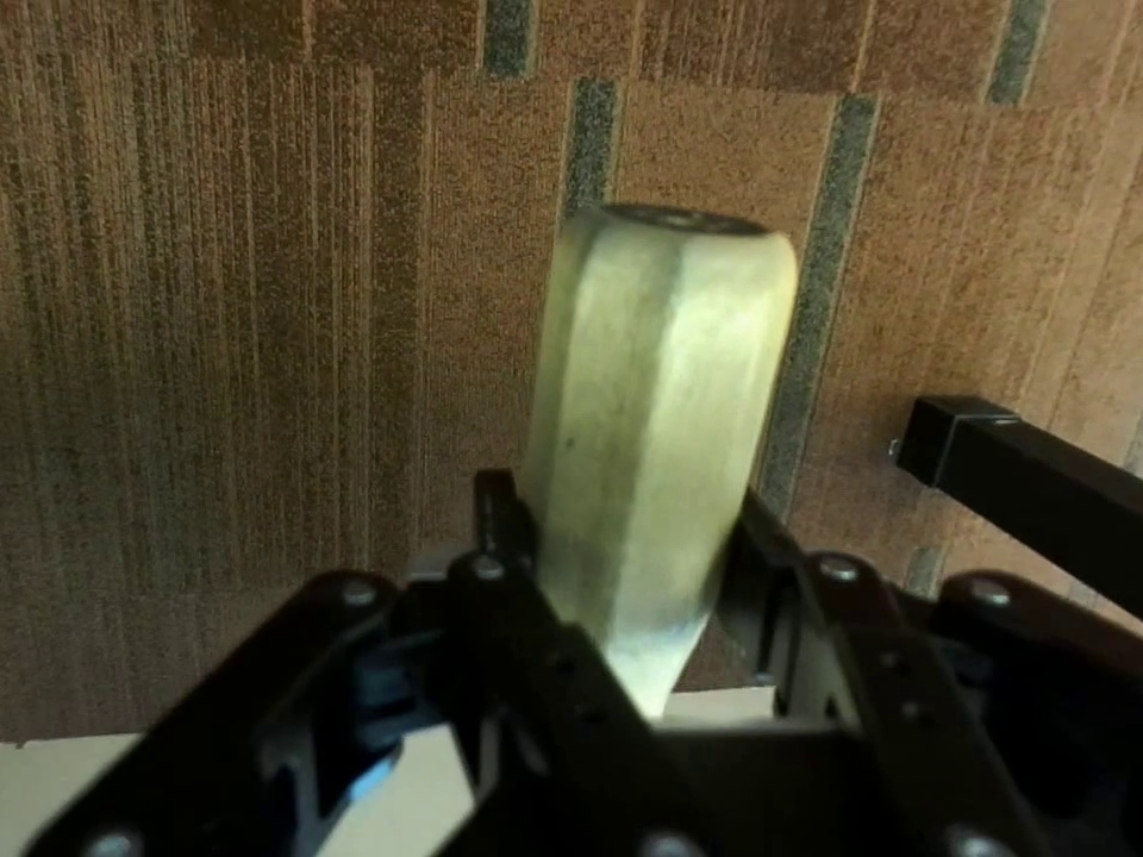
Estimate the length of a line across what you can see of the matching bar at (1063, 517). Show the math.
Actual size ≈ 13.4 cm
Edges: (1040, 555), (1101, 459)
Size in pixels = √((1101 − 1040)² + (555 − 459)²) = 114 px
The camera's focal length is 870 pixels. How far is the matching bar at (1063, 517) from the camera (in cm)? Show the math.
Depth = focal length × actual size / size in pixels = 870 × 13.4 / 114 = 102.3 cm
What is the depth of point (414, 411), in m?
1.034
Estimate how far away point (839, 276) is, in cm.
108.6
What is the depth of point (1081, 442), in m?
1.290
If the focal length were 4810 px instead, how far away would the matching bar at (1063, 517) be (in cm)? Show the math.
Depth = focal length × actual size / size in pixels = 4810 × 13.4 / 114 = 565.4 cm
